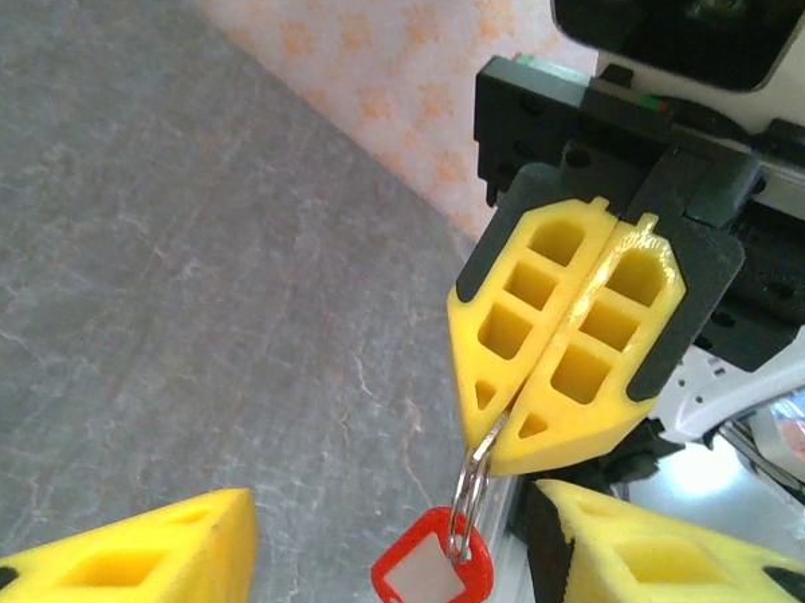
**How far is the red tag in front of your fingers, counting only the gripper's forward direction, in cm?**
1.1 centimeters ahead.

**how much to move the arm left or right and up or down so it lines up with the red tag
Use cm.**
Correction is 0.7 centimeters to the right and 3.6 centimeters down.

